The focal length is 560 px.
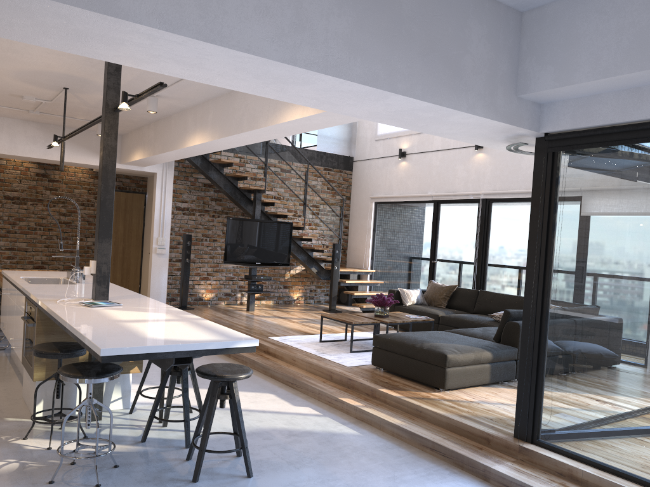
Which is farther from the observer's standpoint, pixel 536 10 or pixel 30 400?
pixel 30 400

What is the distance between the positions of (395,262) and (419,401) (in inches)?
228

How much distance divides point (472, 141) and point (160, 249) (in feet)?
20.7

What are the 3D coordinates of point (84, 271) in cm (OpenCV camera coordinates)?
(-177, 14, 414)

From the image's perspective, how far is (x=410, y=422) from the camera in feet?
14.3

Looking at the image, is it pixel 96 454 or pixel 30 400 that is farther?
pixel 30 400

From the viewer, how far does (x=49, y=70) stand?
5222 millimetres

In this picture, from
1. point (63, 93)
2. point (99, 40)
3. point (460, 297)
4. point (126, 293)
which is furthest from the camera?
point (460, 297)

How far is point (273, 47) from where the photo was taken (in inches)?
98.4

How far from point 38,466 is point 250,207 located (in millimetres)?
6491

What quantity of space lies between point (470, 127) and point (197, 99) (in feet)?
11.1

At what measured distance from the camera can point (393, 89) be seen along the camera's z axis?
2.91m

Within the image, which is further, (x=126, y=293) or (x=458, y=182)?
(x=458, y=182)

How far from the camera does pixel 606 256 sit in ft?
11.2

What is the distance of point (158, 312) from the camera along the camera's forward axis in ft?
12.4

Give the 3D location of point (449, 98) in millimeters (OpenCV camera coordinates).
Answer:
(695, -861, 3152)

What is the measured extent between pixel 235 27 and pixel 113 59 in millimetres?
659

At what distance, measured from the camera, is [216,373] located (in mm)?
3361

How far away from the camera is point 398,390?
192 inches

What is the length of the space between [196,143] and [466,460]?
4300mm

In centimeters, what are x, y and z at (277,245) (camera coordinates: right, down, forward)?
(-79, -11, 930)

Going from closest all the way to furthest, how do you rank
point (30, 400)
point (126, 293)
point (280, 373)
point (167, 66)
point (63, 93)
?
point (167, 66) < point (30, 400) < point (126, 293) < point (280, 373) < point (63, 93)

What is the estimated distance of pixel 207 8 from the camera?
7.59ft
